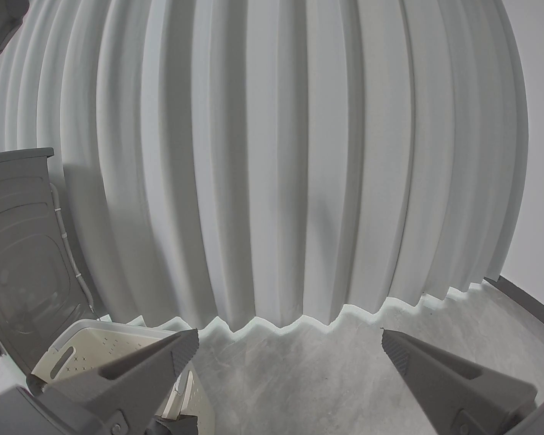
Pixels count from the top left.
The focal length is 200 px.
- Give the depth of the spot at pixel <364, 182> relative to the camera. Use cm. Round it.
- 71 centimetres
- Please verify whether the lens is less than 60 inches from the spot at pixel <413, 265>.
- Yes
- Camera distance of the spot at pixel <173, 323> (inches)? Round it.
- 33 inches
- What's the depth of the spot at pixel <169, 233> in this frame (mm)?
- 659 millimetres
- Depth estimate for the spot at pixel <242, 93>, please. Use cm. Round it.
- 61 centimetres
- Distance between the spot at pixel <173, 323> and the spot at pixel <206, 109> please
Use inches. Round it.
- 36 inches
